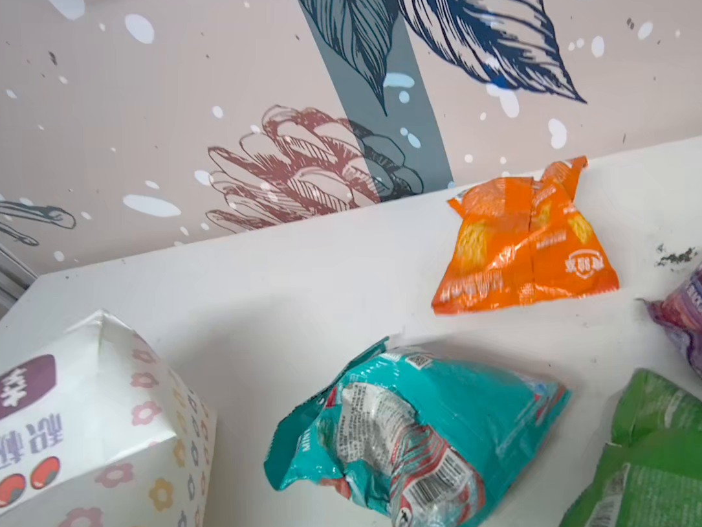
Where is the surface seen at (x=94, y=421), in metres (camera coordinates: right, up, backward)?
(-0.133, -0.081, -0.268)

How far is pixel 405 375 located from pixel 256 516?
148 mm

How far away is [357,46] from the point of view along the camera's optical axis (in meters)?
0.418

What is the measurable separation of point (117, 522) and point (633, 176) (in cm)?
42.5

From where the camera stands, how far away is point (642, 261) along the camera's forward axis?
11.31 inches

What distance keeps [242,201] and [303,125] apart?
0.422 ft

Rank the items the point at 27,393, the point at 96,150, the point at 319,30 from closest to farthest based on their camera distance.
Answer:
1. the point at 27,393
2. the point at 319,30
3. the point at 96,150

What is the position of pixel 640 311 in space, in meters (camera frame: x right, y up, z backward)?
(0.198, -0.029, -0.262)

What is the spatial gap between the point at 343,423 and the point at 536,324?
0.152 meters

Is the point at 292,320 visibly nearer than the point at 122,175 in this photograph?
Yes

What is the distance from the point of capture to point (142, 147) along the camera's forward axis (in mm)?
551

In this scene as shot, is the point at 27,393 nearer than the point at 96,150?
Yes

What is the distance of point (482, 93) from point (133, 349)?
34.0 cm

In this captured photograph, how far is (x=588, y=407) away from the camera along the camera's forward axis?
23.5 cm

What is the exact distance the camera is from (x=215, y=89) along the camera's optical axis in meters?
0.483

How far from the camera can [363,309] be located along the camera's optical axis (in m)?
0.389

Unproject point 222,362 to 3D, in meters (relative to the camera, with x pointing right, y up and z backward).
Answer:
(-0.109, -0.085, -0.423)

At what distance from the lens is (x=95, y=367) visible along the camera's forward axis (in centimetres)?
28.7

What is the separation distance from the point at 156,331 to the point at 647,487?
46.7 centimetres

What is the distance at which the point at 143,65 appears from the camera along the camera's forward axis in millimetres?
488

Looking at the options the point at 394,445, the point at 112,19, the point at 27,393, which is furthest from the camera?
the point at 112,19

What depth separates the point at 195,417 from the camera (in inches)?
12.37

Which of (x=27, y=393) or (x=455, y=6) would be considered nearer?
(x=27, y=393)
